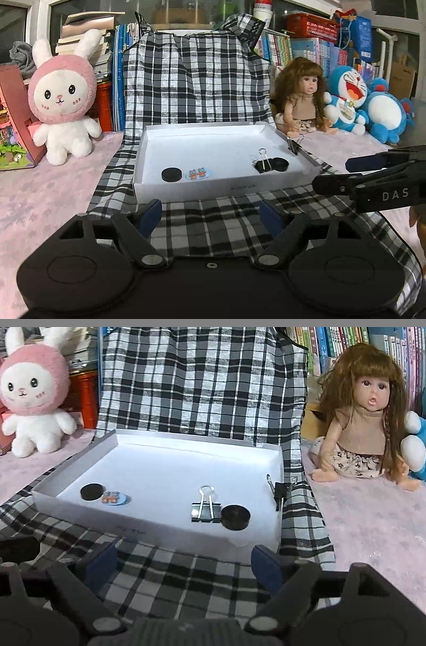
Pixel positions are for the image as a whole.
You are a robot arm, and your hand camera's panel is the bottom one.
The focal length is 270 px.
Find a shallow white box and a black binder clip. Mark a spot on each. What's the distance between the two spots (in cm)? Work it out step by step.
Shallow white box: at (153, 534), depth ≈ 26.9 cm
Black binder clip: at (206, 511), depth ≈ 31.2 cm
Difference in the image plane ≈ 5.9 cm
Depth difference = 31.2 − 26.9 = 4.3 cm
Straight-line distance = √(difference in the image plane² + depth difference²) = √(5.9² + 4.3²) = 7.3 cm
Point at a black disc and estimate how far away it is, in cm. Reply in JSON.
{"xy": [91, 491], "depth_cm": 36.0}
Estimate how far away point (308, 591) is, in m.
0.069
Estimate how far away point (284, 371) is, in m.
0.426
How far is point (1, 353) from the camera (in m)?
0.522
